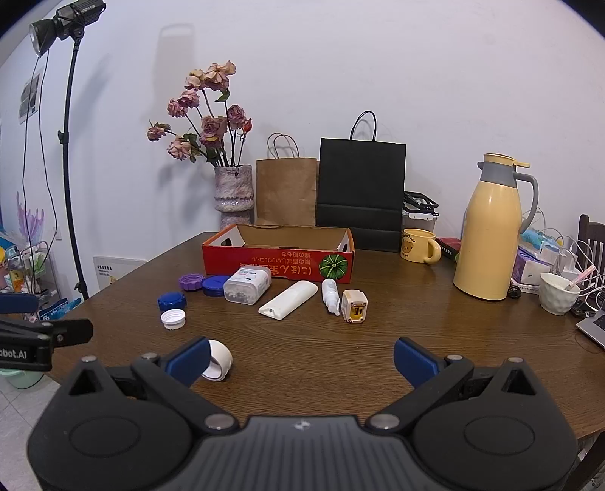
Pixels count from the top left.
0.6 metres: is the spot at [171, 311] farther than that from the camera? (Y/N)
N
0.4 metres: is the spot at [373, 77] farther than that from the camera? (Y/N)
Y
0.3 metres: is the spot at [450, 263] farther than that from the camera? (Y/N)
Y
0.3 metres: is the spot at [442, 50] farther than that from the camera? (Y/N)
Y
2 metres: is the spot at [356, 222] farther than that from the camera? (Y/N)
N
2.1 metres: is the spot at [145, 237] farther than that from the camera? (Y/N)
N
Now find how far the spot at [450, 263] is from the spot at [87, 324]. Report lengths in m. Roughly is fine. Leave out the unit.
0.83
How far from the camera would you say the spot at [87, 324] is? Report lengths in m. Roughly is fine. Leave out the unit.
0.16
